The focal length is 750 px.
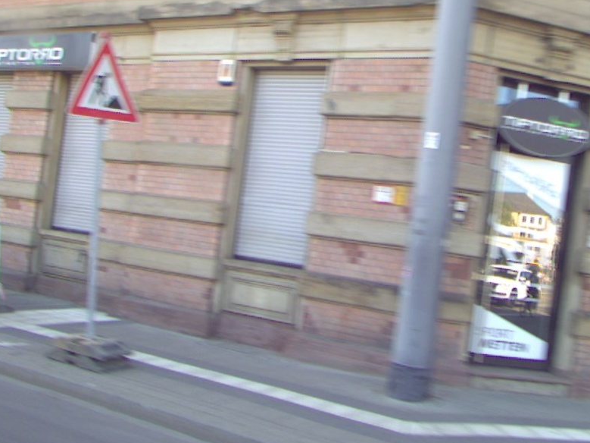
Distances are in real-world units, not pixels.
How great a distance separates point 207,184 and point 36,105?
377cm

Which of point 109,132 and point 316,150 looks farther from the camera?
point 109,132

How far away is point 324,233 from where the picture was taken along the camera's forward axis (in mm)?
8513

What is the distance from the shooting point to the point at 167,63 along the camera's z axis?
402 inches

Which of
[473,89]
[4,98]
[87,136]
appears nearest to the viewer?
[473,89]

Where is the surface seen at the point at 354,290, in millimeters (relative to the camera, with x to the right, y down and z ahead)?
(676, 742, 8224)

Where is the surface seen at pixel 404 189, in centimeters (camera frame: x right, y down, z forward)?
(120, -33, 807)

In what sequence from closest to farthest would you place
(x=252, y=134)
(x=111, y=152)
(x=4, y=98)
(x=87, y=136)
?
(x=252, y=134) < (x=111, y=152) < (x=87, y=136) < (x=4, y=98)

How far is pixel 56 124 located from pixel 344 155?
5.39 metres

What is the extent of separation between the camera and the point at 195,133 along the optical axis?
9.84 meters

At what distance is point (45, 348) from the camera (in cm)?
770

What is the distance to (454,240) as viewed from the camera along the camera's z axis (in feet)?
25.7

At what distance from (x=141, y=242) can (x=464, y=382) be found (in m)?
4.77

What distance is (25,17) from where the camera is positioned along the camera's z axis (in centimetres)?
1221

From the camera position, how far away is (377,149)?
830 centimetres

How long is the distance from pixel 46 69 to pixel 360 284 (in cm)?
634

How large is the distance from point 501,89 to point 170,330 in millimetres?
4963

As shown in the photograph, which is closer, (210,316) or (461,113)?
(461,113)

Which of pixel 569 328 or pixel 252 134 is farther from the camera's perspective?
pixel 252 134

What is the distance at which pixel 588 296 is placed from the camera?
8.20 meters

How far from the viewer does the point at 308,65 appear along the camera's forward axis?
356 inches

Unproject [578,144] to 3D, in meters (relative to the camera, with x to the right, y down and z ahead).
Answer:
(3.16, -0.83, 8.15)

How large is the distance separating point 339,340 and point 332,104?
8.45 ft
